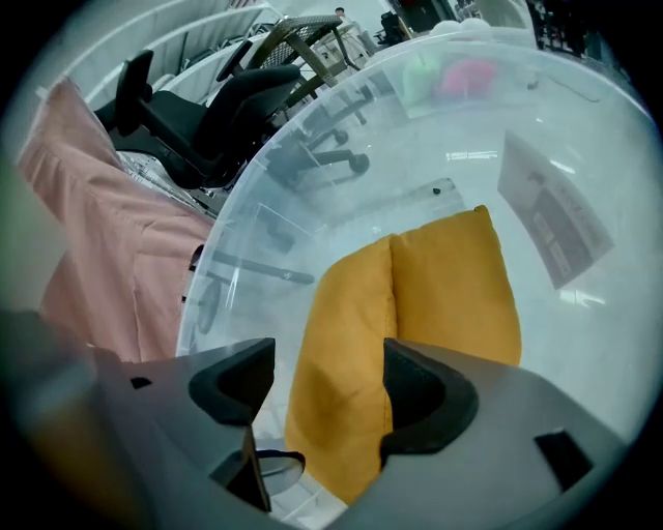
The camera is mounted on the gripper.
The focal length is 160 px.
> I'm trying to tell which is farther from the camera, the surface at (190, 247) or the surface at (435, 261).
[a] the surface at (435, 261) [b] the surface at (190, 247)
b
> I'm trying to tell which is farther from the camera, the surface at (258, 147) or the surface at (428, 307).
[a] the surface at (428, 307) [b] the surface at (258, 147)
b
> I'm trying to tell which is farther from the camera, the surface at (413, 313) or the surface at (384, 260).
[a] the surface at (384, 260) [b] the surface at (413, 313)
a
